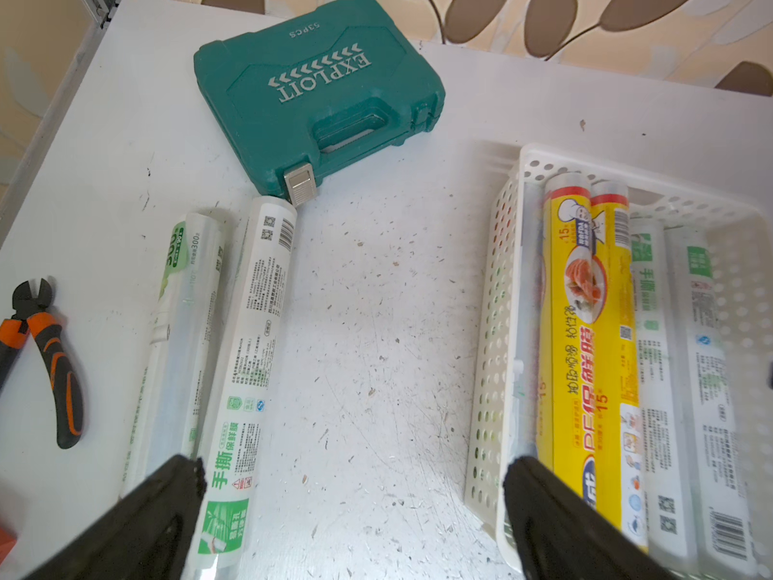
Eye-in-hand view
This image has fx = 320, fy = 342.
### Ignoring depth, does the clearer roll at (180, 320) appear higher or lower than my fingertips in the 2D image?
Higher.

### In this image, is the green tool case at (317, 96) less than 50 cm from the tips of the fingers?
Yes.

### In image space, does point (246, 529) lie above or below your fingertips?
Below.

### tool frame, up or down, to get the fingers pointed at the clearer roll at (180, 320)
Down.

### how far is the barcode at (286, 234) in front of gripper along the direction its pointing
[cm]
24.4 cm.

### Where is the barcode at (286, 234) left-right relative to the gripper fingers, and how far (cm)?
Left 6.6 cm.

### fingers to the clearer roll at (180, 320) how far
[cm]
23.9 cm.

